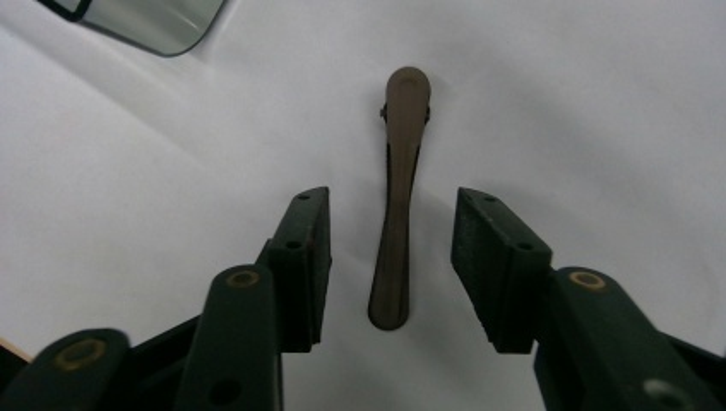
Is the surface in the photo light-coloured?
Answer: Yes, the surface is a pale whitish grey.
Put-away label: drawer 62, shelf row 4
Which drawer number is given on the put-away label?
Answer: The label gives drawer 62.
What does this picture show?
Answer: A slim brown hair clip lies between the two open black fingers of a gripper, with part of a clear object in the top left corner.
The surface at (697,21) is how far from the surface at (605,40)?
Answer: Roughly 2.5 cm.
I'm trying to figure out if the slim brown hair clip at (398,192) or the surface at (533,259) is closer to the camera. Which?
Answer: It looks like the surface at (533,259) is nearer.
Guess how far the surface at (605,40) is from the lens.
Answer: The camera is 10.8 cm from the surface at (605,40).
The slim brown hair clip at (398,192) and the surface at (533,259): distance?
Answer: Just about 5.3 cm.
